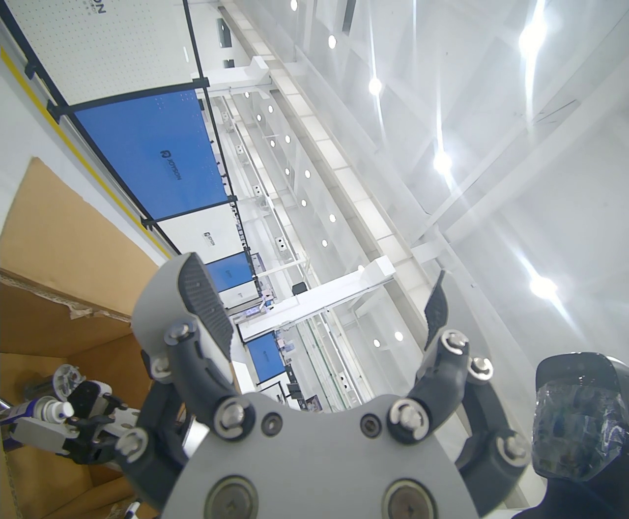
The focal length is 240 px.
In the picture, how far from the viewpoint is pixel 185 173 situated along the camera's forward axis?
2367 millimetres

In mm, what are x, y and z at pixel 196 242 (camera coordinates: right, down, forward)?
(-1748, -241, 3263)

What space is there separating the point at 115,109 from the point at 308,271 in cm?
629.3

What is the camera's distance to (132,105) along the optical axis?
172.1 centimetres

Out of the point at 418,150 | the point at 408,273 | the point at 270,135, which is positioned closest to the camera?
the point at 418,150

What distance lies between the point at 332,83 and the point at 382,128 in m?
2.102

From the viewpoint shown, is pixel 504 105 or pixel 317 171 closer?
pixel 504 105

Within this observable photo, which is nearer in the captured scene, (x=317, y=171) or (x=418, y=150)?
(x=418, y=150)

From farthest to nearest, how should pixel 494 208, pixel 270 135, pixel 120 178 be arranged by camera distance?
1. pixel 270 135
2. pixel 494 208
3. pixel 120 178

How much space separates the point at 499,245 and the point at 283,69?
7.809 meters

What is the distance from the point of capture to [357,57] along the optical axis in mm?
4992

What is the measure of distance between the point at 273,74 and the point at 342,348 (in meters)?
8.631

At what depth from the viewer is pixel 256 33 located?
744.4cm

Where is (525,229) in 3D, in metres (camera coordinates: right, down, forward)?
(3.153, -0.453, 3.505)

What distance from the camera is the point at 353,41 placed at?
4915 mm

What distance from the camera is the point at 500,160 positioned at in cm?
352.8

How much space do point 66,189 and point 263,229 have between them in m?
7.467

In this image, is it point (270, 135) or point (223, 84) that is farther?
point (270, 135)

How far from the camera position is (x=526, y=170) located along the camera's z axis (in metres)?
3.251

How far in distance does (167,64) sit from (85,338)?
7.026ft

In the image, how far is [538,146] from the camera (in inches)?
119.37

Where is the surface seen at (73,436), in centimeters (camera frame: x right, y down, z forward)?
(-23.6, 16.8, 20.0)

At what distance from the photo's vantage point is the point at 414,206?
5.005 m
